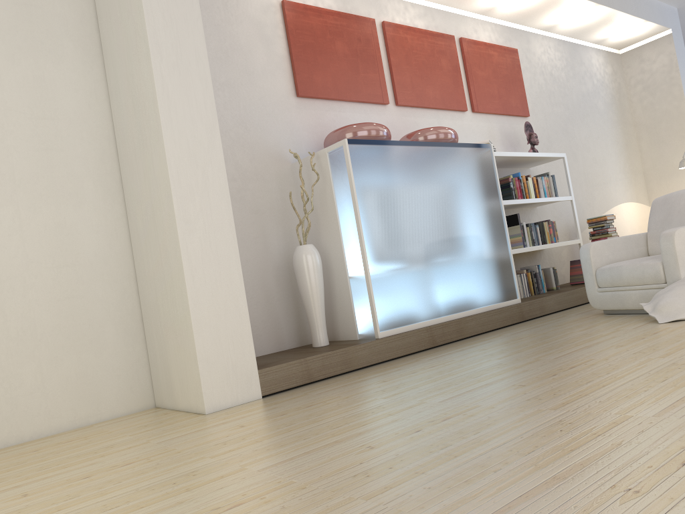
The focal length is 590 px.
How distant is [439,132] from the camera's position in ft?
16.0

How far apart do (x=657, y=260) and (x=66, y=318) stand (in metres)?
3.87

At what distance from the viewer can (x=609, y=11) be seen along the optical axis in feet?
23.0

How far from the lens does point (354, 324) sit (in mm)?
4218

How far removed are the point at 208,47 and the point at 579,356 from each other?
10.7 feet

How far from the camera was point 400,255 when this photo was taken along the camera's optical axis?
4273 millimetres

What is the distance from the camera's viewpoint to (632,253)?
478 centimetres

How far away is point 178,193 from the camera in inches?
128

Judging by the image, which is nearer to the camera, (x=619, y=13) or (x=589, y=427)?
(x=589, y=427)

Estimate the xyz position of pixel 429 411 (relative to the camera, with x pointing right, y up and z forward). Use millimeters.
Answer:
(354, -625, 2403)

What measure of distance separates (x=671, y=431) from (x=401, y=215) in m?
2.82

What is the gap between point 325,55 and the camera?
4961 millimetres

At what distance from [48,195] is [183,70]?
110 cm

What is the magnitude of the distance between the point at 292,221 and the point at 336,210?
0.46m

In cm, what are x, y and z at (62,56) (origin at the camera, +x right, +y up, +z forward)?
(-174, 124, 368)

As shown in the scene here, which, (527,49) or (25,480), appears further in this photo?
(527,49)

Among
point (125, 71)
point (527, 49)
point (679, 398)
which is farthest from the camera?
point (527, 49)

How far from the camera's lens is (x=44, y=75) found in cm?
360

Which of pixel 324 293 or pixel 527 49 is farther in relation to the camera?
pixel 527 49

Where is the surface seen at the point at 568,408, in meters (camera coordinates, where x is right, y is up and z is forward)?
(0.80, -0.53, 2.09)

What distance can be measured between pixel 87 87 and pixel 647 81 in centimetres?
754

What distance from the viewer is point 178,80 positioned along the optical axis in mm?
3347

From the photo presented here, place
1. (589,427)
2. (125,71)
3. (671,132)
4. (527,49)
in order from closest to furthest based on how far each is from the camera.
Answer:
1. (589,427)
2. (125,71)
3. (527,49)
4. (671,132)
